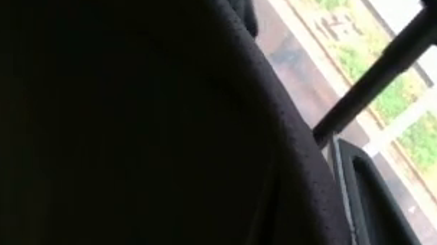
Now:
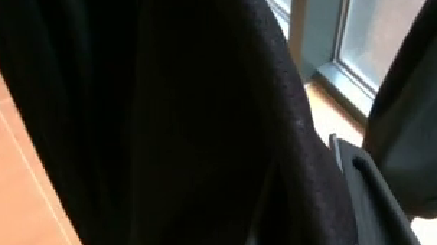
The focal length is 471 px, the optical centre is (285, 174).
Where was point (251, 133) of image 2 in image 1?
moved
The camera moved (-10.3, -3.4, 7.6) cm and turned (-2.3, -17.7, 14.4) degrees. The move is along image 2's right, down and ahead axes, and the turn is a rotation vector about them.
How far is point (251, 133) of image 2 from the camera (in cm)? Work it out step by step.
Same point in image 1: it moved, so can't triangulate
Depth by eye ≈ 13.8 cm
